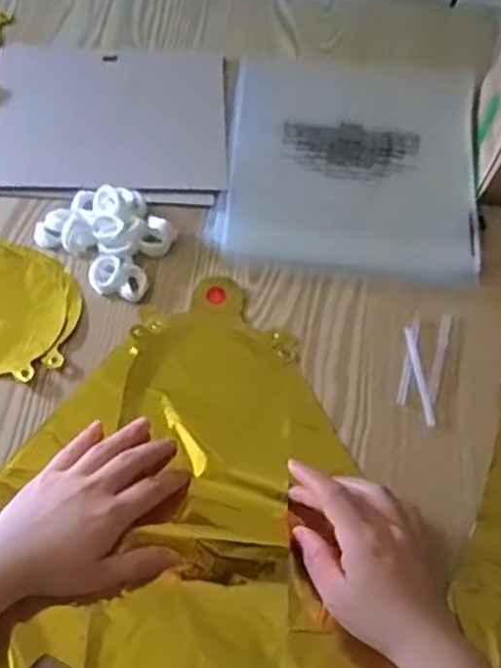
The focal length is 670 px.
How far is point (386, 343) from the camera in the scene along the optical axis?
0.550 meters

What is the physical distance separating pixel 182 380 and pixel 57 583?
0.182 meters

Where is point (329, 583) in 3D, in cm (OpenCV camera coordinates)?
(4.9, 15.3, 40.5)

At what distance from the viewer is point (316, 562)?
1.370 feet

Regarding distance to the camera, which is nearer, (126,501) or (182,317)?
(126,501)

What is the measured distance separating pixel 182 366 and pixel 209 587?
0.168 meters

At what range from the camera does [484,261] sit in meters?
0.604

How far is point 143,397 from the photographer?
48.8cm

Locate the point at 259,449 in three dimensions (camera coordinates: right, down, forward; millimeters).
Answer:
(6, 82, 475)

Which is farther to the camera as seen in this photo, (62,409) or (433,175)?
(433,175)

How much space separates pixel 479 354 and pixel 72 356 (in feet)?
1.002

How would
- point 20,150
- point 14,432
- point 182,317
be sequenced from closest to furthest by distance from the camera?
1. point 14,432
2. point 182,317
3. point 20,150

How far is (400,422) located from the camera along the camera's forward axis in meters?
0.511

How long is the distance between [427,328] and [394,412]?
0.269ft

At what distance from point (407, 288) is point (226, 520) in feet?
0.819

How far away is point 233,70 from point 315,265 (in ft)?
0.743

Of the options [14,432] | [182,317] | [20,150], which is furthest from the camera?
[20,150]

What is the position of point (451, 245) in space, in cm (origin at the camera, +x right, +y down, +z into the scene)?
(15.5, -6.2, 60.6)

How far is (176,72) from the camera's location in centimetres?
69.8

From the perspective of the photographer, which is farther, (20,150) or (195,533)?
(20,150)

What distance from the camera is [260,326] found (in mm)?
544

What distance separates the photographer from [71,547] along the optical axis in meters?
0.380

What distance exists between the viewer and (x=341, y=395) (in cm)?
52.0
